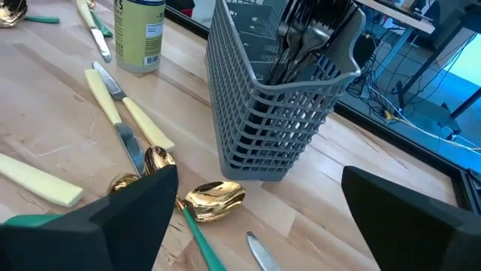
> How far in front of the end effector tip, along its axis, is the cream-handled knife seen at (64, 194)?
~8.4 cm
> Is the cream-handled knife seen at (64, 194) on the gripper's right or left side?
Left
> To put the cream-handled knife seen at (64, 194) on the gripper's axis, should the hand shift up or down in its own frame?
Down
